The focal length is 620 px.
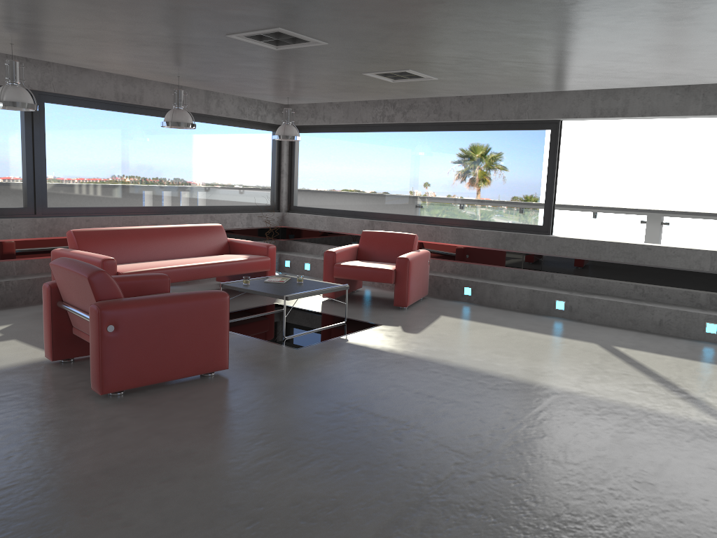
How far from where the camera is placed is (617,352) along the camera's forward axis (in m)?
6.15

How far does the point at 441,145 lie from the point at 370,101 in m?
1.37

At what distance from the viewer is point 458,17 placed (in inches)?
157

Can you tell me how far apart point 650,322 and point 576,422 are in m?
3.42

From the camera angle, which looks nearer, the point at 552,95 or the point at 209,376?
the point at 209,376

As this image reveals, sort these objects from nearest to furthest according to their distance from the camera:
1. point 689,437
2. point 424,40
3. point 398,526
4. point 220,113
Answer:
point 398,526
point 689,437
point 424,40
point 220,113

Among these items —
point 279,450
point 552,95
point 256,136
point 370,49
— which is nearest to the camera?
point 279,450

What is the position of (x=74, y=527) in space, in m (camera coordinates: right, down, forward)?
(-1.26, 1.15, 2.75)

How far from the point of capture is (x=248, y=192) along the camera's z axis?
10332mm

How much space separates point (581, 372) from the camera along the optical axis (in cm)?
543

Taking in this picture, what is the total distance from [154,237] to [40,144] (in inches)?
67.1

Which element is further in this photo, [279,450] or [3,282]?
[3,282]

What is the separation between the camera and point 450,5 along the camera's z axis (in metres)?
3.75

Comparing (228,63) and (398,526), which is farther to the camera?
(228,63)

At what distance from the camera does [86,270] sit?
437cm

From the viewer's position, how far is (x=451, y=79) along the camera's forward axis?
636 centimetres

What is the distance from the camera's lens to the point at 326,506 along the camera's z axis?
119 inches

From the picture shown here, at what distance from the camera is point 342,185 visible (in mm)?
10272

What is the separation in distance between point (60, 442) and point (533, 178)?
262 inches

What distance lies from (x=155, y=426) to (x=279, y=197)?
7316 millimetres

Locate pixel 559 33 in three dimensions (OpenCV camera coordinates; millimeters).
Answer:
(1392, -1630, 4308)

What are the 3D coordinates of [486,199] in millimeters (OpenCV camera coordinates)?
(1816, -975, 8777)

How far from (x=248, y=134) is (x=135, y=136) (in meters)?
2.11
